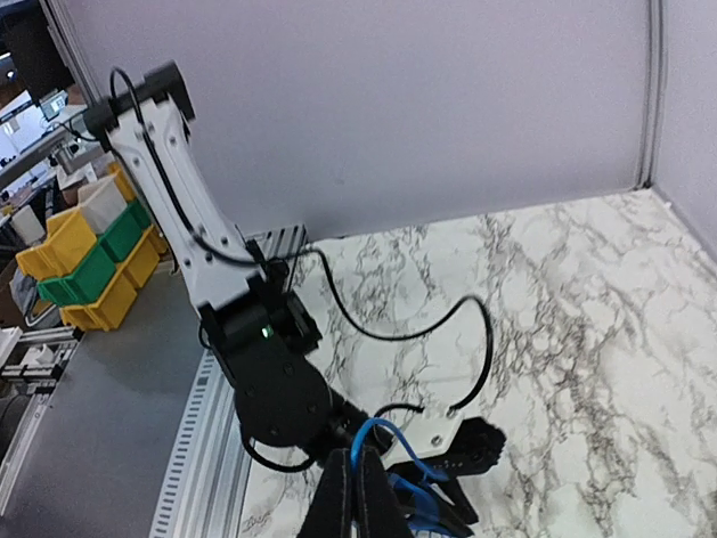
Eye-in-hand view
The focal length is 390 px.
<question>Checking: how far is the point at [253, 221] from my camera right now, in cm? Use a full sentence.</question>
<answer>The point at [253, 221] has a depth from the camera of 80.8 cm.</answer>
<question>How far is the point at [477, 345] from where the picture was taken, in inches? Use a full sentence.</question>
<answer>The point at [477, 345] sits 18.9 in from the camera.</answer>
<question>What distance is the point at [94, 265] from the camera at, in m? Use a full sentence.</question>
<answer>The depth of the point at [94, 265] is 0.652 m.</answer>
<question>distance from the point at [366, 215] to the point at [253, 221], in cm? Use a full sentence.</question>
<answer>Taking depth into account, the point at [366, 215] and the point at [253, 221] are 23.9 cm apart.</answer>
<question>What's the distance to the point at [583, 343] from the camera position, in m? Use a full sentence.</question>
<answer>The distance from the camera to the point at [583, 343] is 0.434 m.</answer>
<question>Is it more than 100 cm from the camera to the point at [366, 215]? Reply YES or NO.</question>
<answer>NO</answer>
